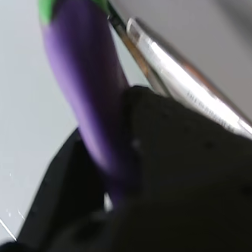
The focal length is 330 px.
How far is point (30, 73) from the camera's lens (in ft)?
1.583

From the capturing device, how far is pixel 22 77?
0.481m

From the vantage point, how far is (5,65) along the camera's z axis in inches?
18.64

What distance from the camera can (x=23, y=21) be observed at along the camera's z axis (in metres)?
0.468

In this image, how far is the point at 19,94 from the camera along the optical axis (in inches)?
19.04

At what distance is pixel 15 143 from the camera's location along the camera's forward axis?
0.495 m

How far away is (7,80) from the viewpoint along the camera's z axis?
0.477m

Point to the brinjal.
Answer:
(80, 54)

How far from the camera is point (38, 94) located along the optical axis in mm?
490
